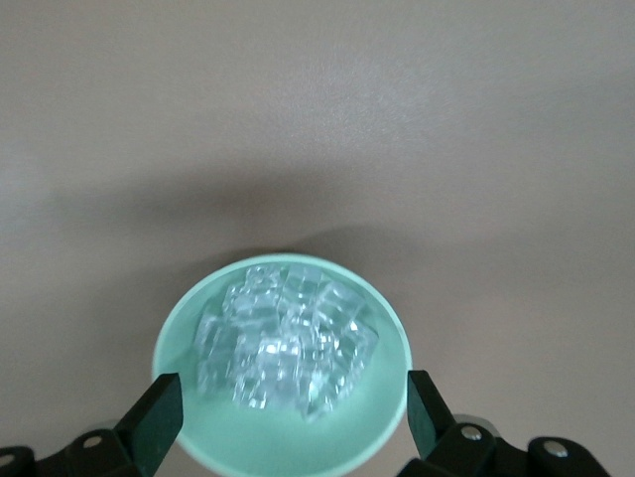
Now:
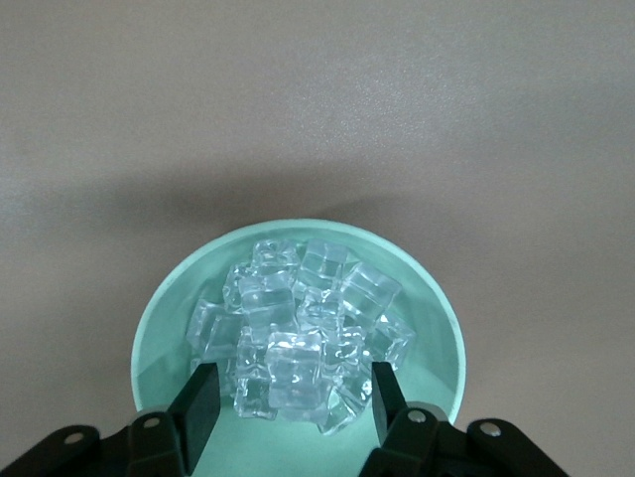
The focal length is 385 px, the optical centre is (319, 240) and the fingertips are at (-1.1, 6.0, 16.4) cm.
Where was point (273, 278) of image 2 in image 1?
[262, 297]
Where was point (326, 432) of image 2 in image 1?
[309, 419]
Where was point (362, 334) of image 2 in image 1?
[335, 339]
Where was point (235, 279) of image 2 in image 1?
[232, 297]
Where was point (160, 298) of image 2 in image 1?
[174, 317]
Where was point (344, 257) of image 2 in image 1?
[319, 278]
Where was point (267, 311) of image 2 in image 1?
[257, 324]
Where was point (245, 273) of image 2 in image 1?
[240, 292]
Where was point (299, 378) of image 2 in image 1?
[283, 376]
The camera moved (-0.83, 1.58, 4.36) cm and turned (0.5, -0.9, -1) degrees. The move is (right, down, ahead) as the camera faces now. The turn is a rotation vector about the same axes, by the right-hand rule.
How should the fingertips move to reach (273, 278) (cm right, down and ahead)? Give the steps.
In image 1: (262, 297)
Lens distortion: small
Without the rotation = (262, 297) rotated by (-0.5, 0.9, 1) degrees = (267, 299)
Disparity in y = 299 - 278 = 21 px
Pixels from centre = 299 - 240 = 59 px
Depth = (focal length * move down - pixels from centre * move ahead) / disparity = (385 * 1.58 - 59 * 4.36) / 21 = (608.3 - 257.24) / 21 = 351.06 / 21 = 16.7 cm
Right of the camera = (x - centre x) * depth / focal length = (273 - 319) * 16.7 / 385 = -2.0 cm
Down from the camera = (y - centre y) * depth / focal length = (278 - 240) * 16.7 / 385 = 1.6 cm
From the fingertips = (right, down, depth) - fingertips = (-2.0, 1.6, 16.7) - (-1.1, 6.0, 16.4) = (-0.9, -4.4, 0.3) cm
Would closing now pinch that exact spot? no
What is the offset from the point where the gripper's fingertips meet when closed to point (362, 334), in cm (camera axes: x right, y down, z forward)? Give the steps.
In image 1: (335, 339)
Lens distortion: small
Without the rotation = (335, 339) rotated by (-0.5, 0.9, 1) degrees = (339, 343)
Disparity in x = 339 - 362 = -23 px
Pixels from centre = 339 - 319 = 20 px
Depth = (focal length * move right - pixels from centre * move ahead) / disparity = (385 * (-0.83) - 20 * 4.36) / (-23) = (-319.55 - 87.2) / (-23) = -406.75 / (-23) = 17.7 cm
Right of the camera = (x - centre x) * depth / focal length = (362 - 319) * 17.7 / 385 = 2.0 cm
Down from the camera = (y - centre y) * depth / focal length = (334 - 240) * 17.7 / 385 = 4.3 cm
From the fingertips = (right, down, depth) - fingertips = (2.0, 4.3, 17.7) - (-1.1, 6.0, 16.4) = (3.1, -1.7, 1.3) cm
Would closing now pinch that exact spot? maybe
